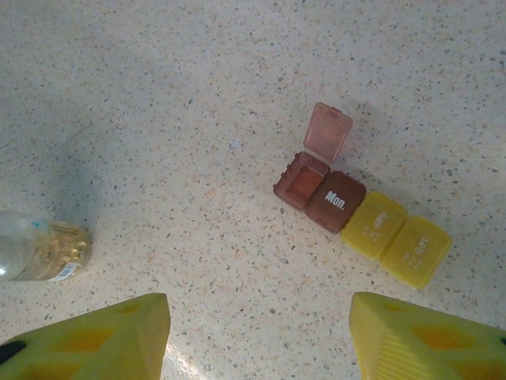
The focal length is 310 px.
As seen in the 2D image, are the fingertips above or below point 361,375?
above

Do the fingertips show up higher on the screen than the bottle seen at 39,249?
no

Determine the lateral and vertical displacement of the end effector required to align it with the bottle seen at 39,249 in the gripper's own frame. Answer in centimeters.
left by 15.8 centimeters / down by 6.3 centimeters

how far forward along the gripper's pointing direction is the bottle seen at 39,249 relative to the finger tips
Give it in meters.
around 0.113 meters

